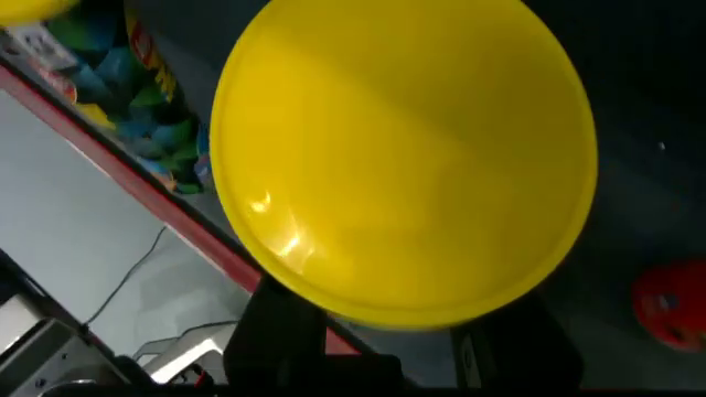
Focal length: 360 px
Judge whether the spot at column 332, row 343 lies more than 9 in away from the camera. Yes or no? yes
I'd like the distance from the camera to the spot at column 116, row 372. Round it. Depth: 0.43 m.
